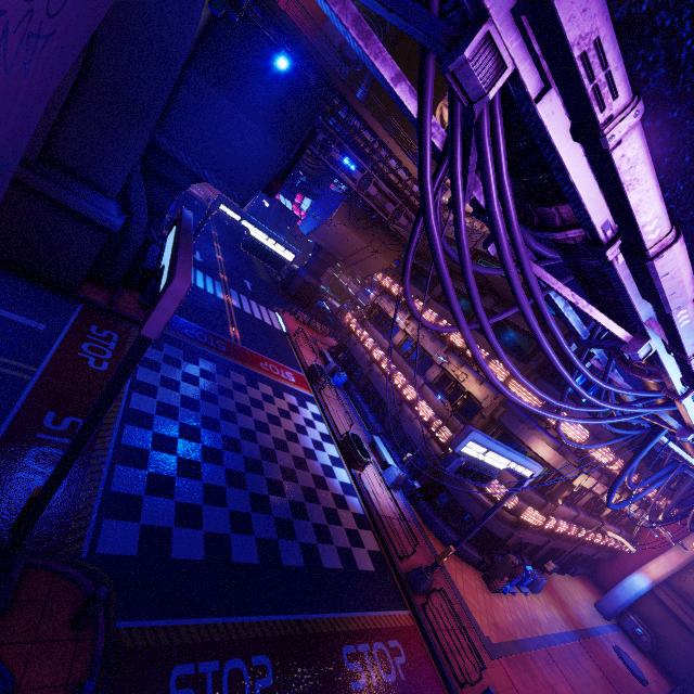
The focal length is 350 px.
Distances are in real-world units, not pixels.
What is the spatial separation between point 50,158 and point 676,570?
43.7 metres

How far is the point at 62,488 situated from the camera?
29.4 feet

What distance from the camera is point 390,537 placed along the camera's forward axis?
16250 millimetres

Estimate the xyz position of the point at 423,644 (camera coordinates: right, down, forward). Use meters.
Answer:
(2.76, 10.76, 12.55)

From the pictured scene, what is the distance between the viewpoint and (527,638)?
16766mm

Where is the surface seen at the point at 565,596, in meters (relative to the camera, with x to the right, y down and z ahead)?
(14.99, 17.15, 23.81)

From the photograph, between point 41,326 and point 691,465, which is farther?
point 41,326

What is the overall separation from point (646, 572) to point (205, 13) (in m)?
39.8

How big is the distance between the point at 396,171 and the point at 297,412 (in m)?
26.2

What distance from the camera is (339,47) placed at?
182 ft

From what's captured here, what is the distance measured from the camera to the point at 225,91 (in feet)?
46.5

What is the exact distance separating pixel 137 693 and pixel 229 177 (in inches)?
755

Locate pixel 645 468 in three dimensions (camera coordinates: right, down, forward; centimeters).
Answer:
(1836, 750, 2133)

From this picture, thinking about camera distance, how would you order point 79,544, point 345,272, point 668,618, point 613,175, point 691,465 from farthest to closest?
point 345,272, point 668,618, point 691,465, point 79,544, point 613,175

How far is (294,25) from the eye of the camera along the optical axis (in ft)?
82.2

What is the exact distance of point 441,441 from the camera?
1978cm

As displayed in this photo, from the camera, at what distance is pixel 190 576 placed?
9258 mm

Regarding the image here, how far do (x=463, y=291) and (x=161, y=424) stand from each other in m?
19.9

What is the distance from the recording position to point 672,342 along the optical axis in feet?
13.8

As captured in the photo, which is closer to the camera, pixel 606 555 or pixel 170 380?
pixel 170 380

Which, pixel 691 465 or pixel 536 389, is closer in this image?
pixel 536 389

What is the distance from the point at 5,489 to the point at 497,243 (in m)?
11.5

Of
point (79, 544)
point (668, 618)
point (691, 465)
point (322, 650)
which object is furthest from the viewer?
point (668, 618)
